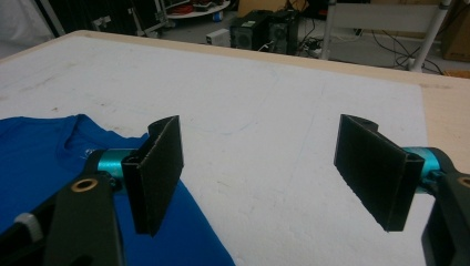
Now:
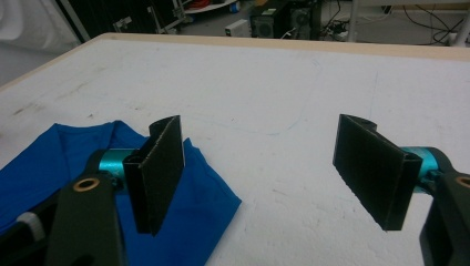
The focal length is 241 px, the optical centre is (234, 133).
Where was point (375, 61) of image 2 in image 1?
[325, 76]
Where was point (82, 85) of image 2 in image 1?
[50, 79]
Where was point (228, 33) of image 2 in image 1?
[209, 41]
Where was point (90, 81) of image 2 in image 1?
[58, 76]
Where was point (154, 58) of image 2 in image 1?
[126, 58]
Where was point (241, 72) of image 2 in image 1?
[206, 77]
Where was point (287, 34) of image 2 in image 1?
[265, 47]
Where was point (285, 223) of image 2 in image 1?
[224, 210]
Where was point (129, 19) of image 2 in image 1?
[108, 18]
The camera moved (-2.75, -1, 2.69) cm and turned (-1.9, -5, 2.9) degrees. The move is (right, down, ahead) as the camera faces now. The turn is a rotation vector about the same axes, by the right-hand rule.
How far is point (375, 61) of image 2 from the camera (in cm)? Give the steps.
Same point in image 1: (325, 76)
Lens distortion: small
Corrected for the turn = (325, 76) rotated by (1.9, 5, -2.9) degrees = (347, 60)
Disparity in x = 347 − 375 = -28 px
Pixels from centre = 347 − 234 = 113 px
Depth = (focal length × move right − pixels from centre × move ahead) ÷ disparity = (241 × (-2.75) − 113 × 2.69) ÷ (-28) = (-662.75 − 303.97) ÷ (-28) = -966.72 ÷ (-28) = 34.5 cm
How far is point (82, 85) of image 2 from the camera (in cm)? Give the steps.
Same point in image 1: (50, 79)
Lens distortion: small
Corrected for the turn = (50, 79) rotated by (1.9, 5, -2.9) degrees = (78, 82)
Disparity in x = 78 − 82 = -4 px, too small to triangulate
Depth by eye ≈ 44.9 cm
